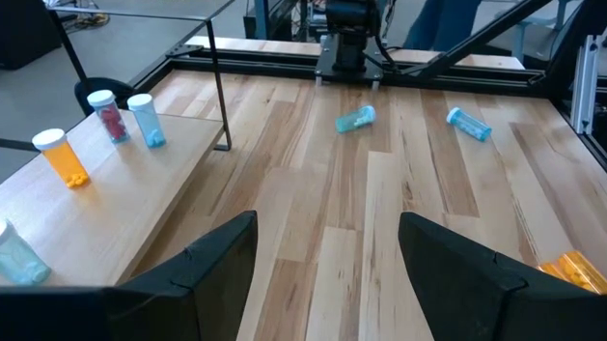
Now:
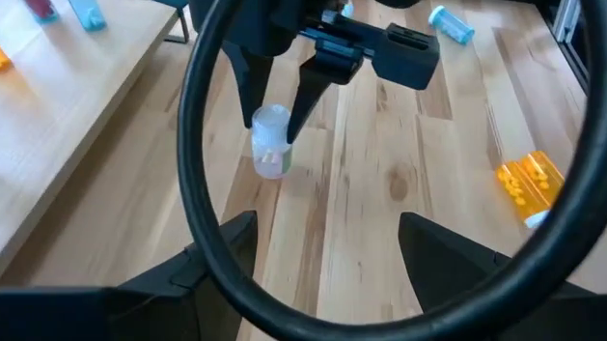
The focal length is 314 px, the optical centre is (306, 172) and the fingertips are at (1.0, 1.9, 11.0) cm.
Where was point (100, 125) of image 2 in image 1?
[154, 234]
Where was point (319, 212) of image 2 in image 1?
[352, 316]
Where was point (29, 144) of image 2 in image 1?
[96, 253]
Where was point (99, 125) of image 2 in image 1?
[154, 234]
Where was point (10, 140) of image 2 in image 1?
[81, 250]
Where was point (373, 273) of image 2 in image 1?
out of view
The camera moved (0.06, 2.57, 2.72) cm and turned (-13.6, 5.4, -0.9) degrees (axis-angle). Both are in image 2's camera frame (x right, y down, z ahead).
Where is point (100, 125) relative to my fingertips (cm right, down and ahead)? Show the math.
Same point in image 1: (154, 234)
Lens distortion: small
Without the rotation = (154, 234) rotated by (13.6, -5.4, 0.9) degrees = (118, 157)
Shift in y = 157 - 125 = 32 px
Pixels from centre = 157 - 172 = -15 px
Depth = (focal length × move down - pixels from centre × move ahead) / shift = (314 × 2.57 - (-15) × 2.72) / 32 = (806.98 - (-40.8)) / 32 = 847.78 / 32 = 26.5 cm
Right of the camera = (x - centre x) × depth / focal length = (100 - 306) × 26.5 / 314 = -17.4 cm
Down from the camera = (y - centre y) × depth / focal length = (125 - 172) × 26.5 / 314 = -4.0 cm
From the fingertips = (right, down, depth) - fingertips = (-17.4, -4.0, 26.5) - (1.0, 1.9, 11.0) = (-18.4, -5.9, 15.5) cm
Would closing now pinch that exact spot? no
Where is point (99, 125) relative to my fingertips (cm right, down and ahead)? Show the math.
Same point in image 1: (154, 234)
Lens distortion: small
Without the rotation = (154, 234) rotated by (13.6, -5.4, 0.9) degrees = (118, 157)
Shift in y = 157 - 125 = 32 px
Pixels from centre = 157 - 172 = -15 px
Depth = (focal length × move down - pixels from centre × move ahead) / shift = (314 × 2.57 - (-15) × 2.72) / 32 = (806.98 - (-40.8)) / 32 = 847.78 / 32 = 26.5 cm
Right of the camera = (x - centre x) × depth / focal length = (99 - 306) × 26.5 / 314 = -17.5 cm
Down from the camera = (y - centre y) × depth / focal length = (125 - 172) × 26.5 / 314 = -4.0 cm
From the fingertips = (right, down, depth) - fingertips = (-17.5, -4.0, 26.5) - (1.0, 1.9, 11.0) = (-18.5, -5.9, 15.5) cm
Would closing now pinch that exact spot? no
